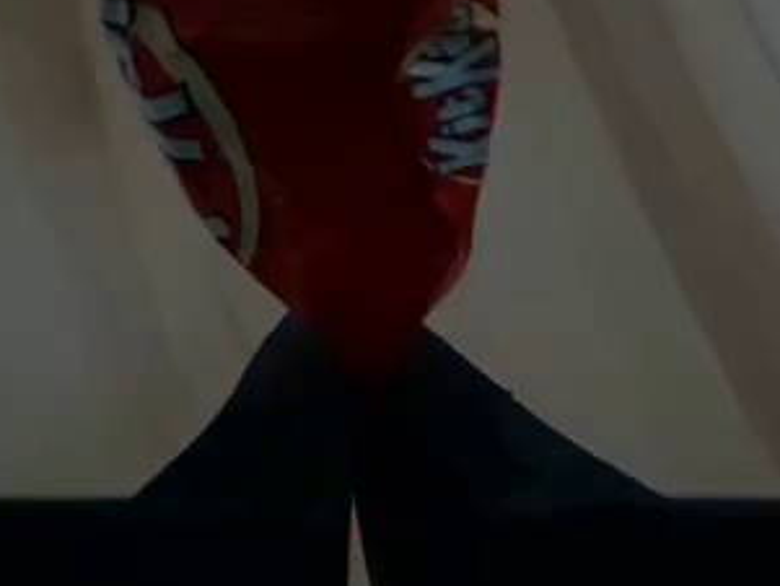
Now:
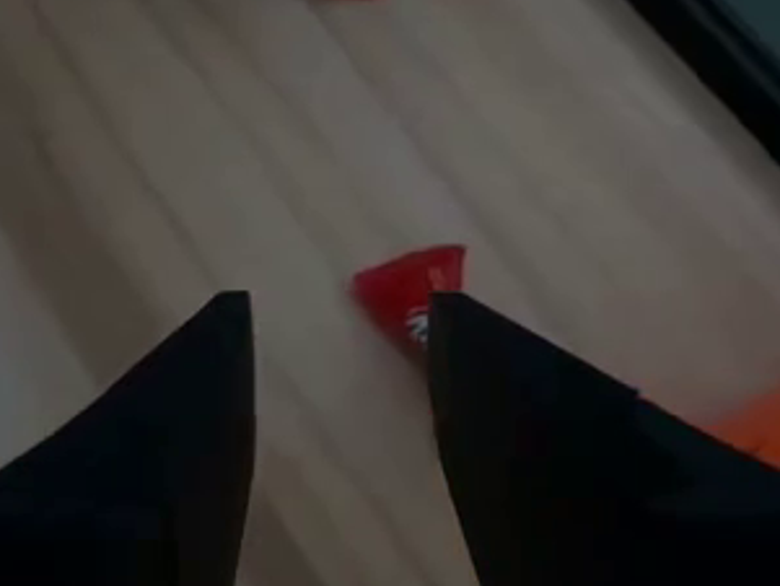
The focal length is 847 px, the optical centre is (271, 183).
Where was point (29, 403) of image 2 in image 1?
[648, 381]
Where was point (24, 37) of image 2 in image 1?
out of view
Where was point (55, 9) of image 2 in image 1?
out of view
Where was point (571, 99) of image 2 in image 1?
out of view
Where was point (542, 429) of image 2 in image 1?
on the gripper
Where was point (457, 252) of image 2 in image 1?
out of view
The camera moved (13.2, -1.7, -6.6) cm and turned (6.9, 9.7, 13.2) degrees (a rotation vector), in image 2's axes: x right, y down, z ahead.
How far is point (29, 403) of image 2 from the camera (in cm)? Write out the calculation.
In image 1: (648, 381)
Lens distortion: small
Corrected for the turn = (648, 381) rotated by (-6.9, -9.7, -13.2) degrees = (541, 402)
Shift in x = 541 − 29 = 512 px
Pixels from centre = 541 − 271 = 270 px
Depth = (focal length × move right − pixels from centre × move ahead) / shift = (847 × 13.2 − 270 × (-6.6)) / 512 = (11180.4 − (-1782)) / 512 = 12962.4 / 512 = 25.3 cm
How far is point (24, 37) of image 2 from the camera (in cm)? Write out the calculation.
In image 1: out of view, so can't triangulate
Depth by eye ≈ 30.8 cm
